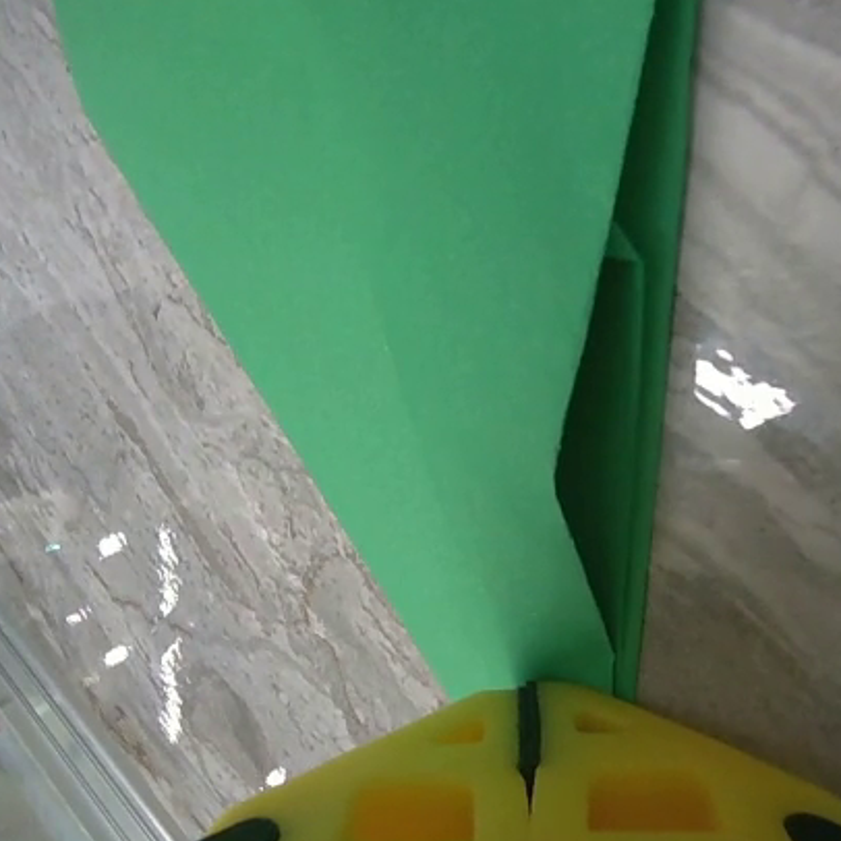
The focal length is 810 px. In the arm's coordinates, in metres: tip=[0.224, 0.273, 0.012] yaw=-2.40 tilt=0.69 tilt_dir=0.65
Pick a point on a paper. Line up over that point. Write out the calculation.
Paper: pixel (396, 235)
Spot straight below the gripper: (548, 712)
Error right in the image ≈ -0.015 m
Error up in the image ≈ 0.055 m
Image right, in the arm's axes = (cos(yaw), sin(yaw)) = (cos(-2.40), sin(-2.40)) = (-0.737, -0.675)
Image up, in the arm's axes = (-sin(yaw), cos(yaw)) = (0.675, -0.737)
Move = error right × image right + error up × image up = -0.015 × (-0.737, -0.675) + 0.055 × (0.675, -0.737) = (0.048, -0.030) m
Goal = tip + move = (0.224, 0.273) + (0.048, -0.030) = (0.272, 0.243) m
Length of the move = √(0.048² + (-0.030)²) = 0.057 m
Lined up before the move (within 0.02 m)? 0.057 ≥ 0.02, so no
